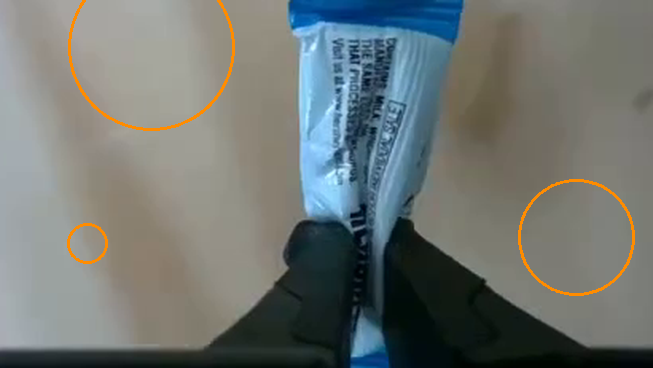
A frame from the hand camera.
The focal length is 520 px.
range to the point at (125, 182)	13.7 cm
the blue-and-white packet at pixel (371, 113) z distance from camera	9.1 cm
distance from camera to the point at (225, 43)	12.7 cm
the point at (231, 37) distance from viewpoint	12.7 cm
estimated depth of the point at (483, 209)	13.7 cm
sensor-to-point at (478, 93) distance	12.9 cm
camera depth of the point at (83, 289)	14.6 cm
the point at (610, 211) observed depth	13.6 cm
